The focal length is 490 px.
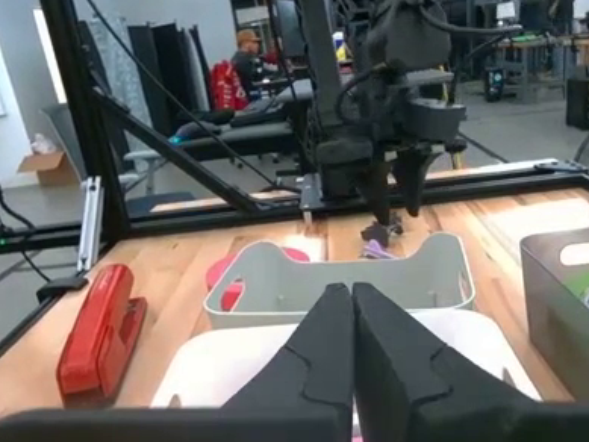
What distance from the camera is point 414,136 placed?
51.2 centimetres

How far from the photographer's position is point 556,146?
3.784 metres

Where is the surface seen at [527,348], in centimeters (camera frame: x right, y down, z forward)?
(18.7, 10.3, 38.8)

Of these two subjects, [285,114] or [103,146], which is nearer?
[103,146]

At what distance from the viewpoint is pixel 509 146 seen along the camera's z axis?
3.990 metres

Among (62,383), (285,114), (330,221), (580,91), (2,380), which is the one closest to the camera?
(62,383)

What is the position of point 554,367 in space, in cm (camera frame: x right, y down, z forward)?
(19.5, 10.9, 35.9)

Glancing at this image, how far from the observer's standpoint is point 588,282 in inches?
15.20

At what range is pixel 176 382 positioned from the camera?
0.300 meters

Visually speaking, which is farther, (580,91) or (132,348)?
(580,91)

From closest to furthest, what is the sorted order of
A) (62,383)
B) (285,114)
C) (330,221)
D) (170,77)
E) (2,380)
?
(62,383), (2,380), (330,221), (285,114), (170,77)

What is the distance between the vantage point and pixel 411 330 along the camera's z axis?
80 millimetres

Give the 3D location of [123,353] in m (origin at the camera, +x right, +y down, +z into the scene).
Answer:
(-0.152, 0.118, 0.439)

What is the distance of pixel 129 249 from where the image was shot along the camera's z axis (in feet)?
2.451

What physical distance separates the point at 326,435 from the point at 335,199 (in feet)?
2.426

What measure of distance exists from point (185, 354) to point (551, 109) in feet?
18.905

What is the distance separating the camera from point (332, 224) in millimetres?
728

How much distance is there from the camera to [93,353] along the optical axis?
0.395 meters

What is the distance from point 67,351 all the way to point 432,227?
0.466 meters

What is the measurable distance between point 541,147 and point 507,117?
140.2cm

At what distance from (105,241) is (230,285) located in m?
0.432

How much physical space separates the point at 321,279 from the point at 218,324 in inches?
5.60

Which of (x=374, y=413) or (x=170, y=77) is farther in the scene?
(x=170, y=77)
